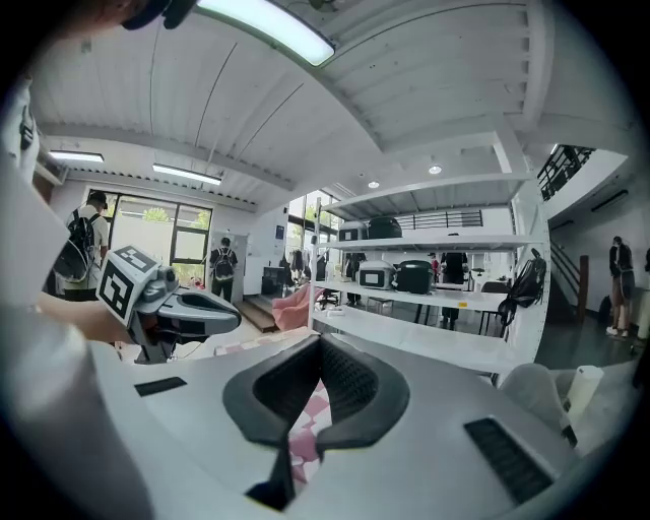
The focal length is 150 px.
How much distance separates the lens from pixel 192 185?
2913mm

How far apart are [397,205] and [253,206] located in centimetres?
411.2

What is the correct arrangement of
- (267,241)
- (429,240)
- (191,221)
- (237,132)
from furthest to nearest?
(267,241), (191,221), (237,132), (429,240)

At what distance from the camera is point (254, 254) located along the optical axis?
4253mm

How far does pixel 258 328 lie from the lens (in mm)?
2478

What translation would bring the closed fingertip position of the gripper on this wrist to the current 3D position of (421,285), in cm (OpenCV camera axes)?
(77.3, 16.3, 94.6)

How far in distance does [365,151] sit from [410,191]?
4.357ft

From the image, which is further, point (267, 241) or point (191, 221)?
point (267, 241)

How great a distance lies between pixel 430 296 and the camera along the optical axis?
0.978 m

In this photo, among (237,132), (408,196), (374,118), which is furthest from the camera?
(237,132)

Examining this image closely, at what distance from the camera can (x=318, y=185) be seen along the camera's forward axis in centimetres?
267.9

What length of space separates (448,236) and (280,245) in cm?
469.8

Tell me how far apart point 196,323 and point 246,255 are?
13.926 feet

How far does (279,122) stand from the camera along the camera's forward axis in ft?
4.892

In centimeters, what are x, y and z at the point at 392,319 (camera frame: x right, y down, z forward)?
(79.4, 69.7, 158.3)

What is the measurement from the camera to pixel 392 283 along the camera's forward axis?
119.8cm

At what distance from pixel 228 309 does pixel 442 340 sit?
1566mm

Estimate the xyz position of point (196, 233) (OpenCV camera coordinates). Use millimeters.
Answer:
(-3425, -674, 3492)

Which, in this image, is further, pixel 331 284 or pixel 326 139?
pixel 326 139

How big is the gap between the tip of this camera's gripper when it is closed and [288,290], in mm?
5081

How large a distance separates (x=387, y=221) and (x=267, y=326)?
2408 millimetres

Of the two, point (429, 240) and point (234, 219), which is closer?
point (429, 240)

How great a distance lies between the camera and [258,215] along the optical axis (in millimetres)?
4392

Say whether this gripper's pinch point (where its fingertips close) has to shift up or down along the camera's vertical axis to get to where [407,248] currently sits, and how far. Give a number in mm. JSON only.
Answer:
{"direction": "up", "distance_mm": 152}

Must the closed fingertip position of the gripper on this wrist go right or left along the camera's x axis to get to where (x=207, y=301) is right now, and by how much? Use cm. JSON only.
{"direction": "left", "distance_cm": 16.4}

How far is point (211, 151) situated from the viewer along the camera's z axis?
1.604 metres

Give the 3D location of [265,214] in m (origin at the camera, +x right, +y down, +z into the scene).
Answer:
(-1.784, -1.356, 4.601)
